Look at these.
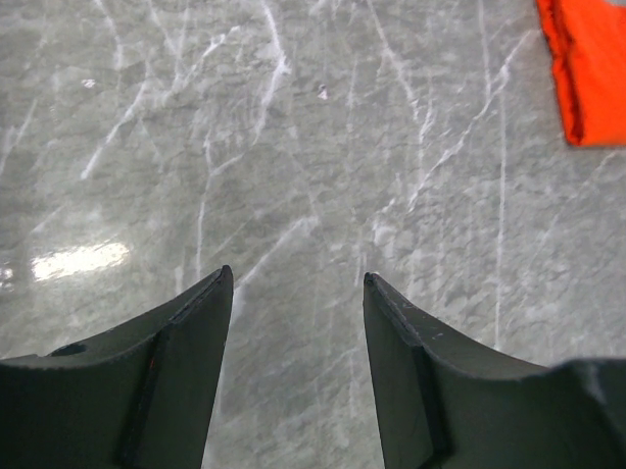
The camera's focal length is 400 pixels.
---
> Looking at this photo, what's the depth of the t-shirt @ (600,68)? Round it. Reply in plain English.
Maybe 45 centimetres.
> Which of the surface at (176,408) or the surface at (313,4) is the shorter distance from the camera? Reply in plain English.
That would be the surface at (176,408).
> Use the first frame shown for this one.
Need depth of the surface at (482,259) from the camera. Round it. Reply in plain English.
The surface at (482,259) sits about 39 centimetres away.
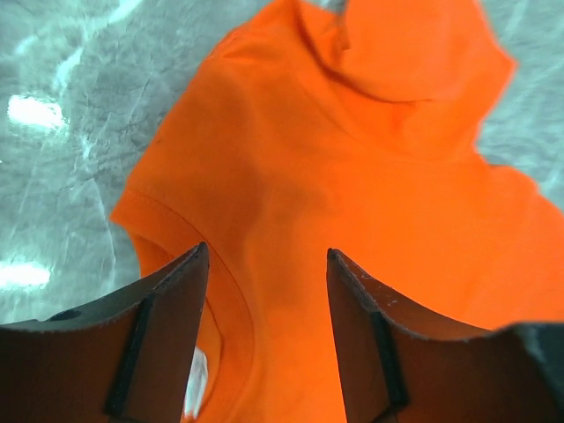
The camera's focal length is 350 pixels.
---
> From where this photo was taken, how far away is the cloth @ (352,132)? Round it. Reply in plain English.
That's 22 centimetres.
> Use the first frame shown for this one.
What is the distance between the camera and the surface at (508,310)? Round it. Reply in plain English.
39 centimetres, roughly.
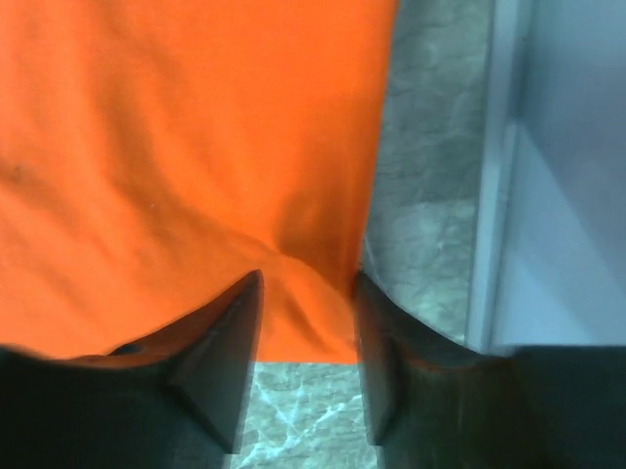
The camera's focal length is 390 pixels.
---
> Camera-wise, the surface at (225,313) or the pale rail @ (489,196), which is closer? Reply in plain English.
Pretty sure it's the surface at (225,313).
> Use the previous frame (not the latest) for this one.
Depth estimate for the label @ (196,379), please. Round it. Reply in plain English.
The depth is 20 centimetres.
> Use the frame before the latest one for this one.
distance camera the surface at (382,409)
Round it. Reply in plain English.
7 centimetres.
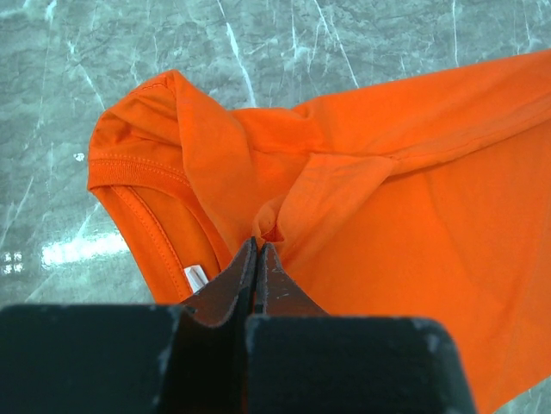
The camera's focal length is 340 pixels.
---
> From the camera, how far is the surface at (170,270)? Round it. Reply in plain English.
25 centimetres from the camera.
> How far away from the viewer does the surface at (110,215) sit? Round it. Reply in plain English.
Close to 25 centimetres.
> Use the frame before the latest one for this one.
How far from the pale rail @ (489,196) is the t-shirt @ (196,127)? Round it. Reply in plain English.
They're about 13 centimetres apart.
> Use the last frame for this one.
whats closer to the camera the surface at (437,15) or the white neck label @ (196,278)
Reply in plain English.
The white neck label @ (196,278), by the look of it.
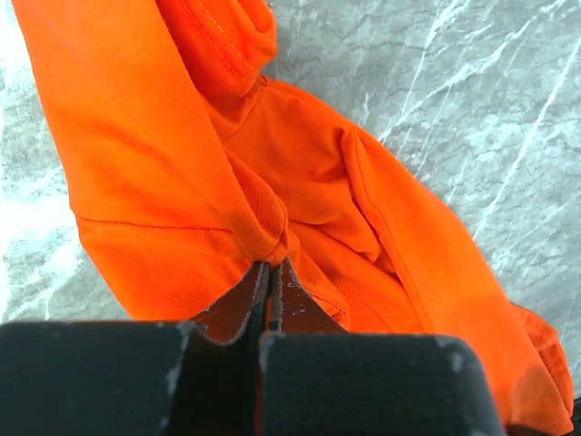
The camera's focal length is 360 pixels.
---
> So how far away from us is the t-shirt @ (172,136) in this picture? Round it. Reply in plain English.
Somewhere near 14 centimetres.
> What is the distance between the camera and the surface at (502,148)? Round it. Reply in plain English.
24 centimetres or so.
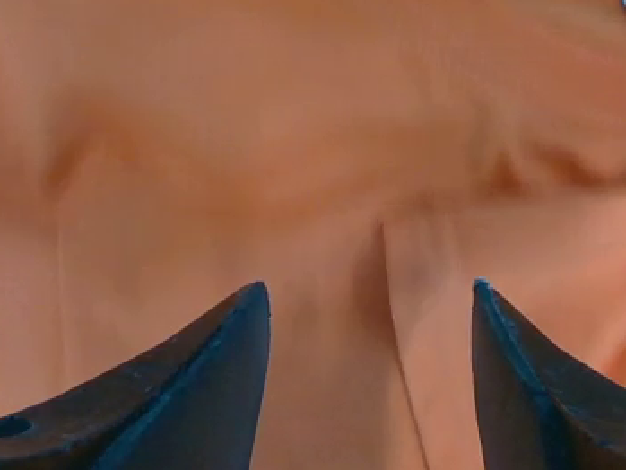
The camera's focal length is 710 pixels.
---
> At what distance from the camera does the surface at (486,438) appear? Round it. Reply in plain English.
About 12 centimetres from the camera.
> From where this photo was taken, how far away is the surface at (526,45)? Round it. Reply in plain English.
I'd say 18 centimetres.
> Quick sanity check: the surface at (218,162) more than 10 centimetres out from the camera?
yep
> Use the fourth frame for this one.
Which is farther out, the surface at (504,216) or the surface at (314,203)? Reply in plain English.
The surface at (504,216) is the more distant one.
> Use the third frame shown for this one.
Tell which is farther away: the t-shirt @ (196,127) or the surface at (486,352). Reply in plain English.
the surface at (486,352)
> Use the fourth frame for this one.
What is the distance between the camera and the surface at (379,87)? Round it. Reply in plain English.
It's about 33 centimetres away.
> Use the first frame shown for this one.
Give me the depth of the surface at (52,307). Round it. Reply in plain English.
It's about 24 centimetres away.
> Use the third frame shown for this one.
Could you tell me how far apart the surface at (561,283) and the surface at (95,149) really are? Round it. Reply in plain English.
About 19 centimetres apart.
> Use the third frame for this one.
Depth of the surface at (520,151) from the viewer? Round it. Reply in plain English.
Roughly 17 centimetres.
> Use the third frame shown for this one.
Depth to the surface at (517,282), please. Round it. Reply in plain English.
About 19 centimetres.
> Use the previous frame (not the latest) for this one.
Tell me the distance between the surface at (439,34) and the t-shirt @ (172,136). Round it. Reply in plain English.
~16 centimetres
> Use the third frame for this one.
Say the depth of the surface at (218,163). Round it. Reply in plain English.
Depth: 14 centimetres.
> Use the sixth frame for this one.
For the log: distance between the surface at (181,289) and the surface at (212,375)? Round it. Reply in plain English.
Just about 8 centimetres.
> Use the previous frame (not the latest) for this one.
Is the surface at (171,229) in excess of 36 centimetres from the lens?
nope
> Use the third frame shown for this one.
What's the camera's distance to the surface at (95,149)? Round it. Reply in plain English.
Somewhere near 13 centimetres.
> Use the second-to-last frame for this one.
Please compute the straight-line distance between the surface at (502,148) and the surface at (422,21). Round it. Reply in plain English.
The distance is about 10 centimetres.
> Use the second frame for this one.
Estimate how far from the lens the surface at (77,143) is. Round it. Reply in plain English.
Depth: 16 centimetres.
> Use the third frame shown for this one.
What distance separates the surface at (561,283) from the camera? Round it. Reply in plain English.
It's about 17 centimetres away.
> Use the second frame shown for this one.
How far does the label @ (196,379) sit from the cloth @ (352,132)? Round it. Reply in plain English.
It comes to 18 centimetres.
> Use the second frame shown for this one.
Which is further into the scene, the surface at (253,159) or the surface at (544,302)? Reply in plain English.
It's the surface at (544,302).
